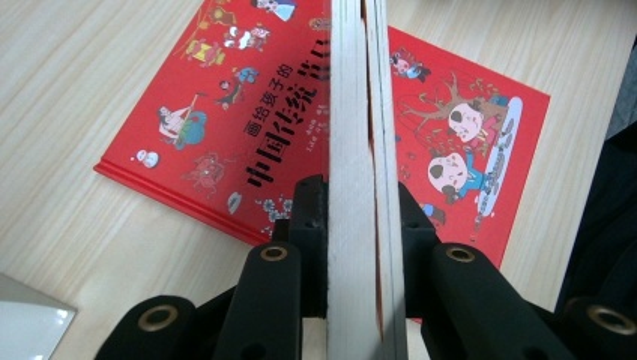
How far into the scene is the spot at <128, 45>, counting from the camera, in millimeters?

225 millimeters.

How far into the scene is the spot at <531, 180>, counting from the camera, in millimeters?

219 millimeters.

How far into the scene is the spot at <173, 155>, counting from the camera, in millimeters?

198 millimeters.

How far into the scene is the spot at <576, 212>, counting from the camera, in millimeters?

216 millimeters.

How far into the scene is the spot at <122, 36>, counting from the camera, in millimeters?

226 millimeters.

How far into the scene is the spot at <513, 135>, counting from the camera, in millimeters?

215 millimeters.

